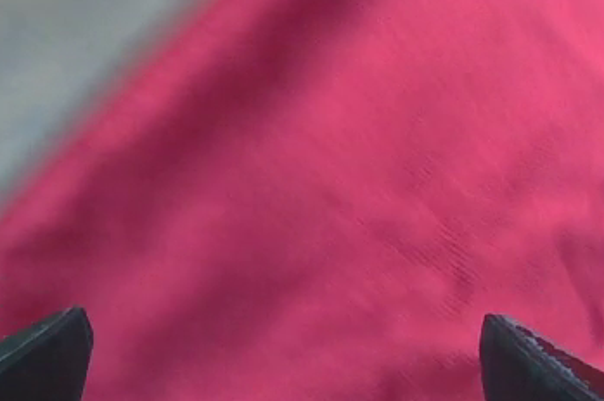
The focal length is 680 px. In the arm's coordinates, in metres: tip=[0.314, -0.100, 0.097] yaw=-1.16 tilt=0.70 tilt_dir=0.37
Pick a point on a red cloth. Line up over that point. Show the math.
Red cloth: at (537, 76)
Spot straight below the gripper: (283, 251)
Gap right in the picture ≈ 0.088 m
Gap up in the picture ≈ 0.061 m
Picture right, in the arm's axes = (cos(yaw), sin(yaw)) = (cos(-1.16), sin(-1.16)) = (0.399, -0.917)
Picture up, in the arm's axes = (-sin(yaw), cos(yaw)) = (0.917, 0.399)
Move = gap right * picture right + gap up * picture up = 0.088 * (0.399, -0.917) + 0.061 * (0.917, 0.399) = (0.091, -0.056) m
Target = tip + move = (0.314, -0.100) + (0.091, -0.056) = (0.405, -0.156) m
Distance to move = sqrt(0.091^2 + (-0.056)^2) = 0.107 m
Lined up already (within 0.02 m)? 0.107 >= 0.02, so no
